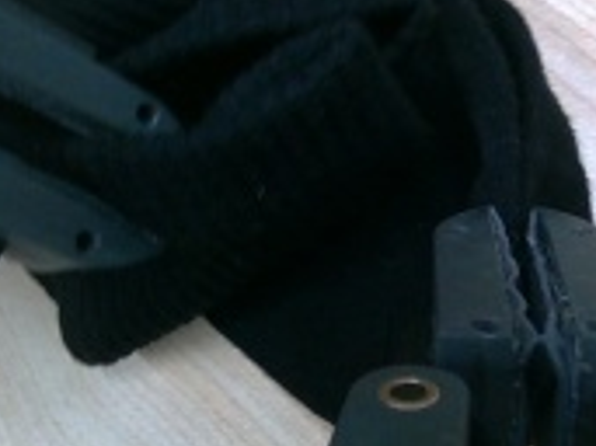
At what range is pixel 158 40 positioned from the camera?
0.415ft

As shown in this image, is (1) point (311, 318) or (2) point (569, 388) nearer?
(2) point (569, 388)

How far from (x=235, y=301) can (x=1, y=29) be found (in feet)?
0.185

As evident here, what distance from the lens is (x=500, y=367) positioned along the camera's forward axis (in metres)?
0.070

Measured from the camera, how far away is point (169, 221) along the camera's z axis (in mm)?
113

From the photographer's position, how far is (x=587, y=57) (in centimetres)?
13.7

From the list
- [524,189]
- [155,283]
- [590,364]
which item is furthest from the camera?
[155,283]

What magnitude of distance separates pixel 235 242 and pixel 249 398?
1.55 inches

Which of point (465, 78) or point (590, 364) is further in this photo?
point (465, 78)

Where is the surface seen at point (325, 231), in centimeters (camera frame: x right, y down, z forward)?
(0.5, 0.1, 12.0)

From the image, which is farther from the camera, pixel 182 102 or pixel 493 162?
pixel 182 102

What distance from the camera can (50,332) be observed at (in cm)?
16.3

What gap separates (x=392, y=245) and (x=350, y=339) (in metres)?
0.016

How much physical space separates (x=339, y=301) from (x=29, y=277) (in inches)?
3.05

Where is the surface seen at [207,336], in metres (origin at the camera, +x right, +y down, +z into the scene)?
(-0.016, 0.022, 0.149)

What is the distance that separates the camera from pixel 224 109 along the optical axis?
4.33 inches

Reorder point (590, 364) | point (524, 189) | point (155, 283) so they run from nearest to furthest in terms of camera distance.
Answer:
point (590, 364)
point (524, 189)
point (155, 283)

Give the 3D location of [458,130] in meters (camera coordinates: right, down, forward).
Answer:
(0.024, -0.014, 0.113)

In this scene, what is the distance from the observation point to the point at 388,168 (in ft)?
0.373

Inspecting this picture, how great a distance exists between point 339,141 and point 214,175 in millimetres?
18

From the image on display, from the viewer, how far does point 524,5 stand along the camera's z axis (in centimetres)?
14.5

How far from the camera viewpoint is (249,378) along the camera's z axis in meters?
0.144

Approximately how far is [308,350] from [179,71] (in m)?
0.048
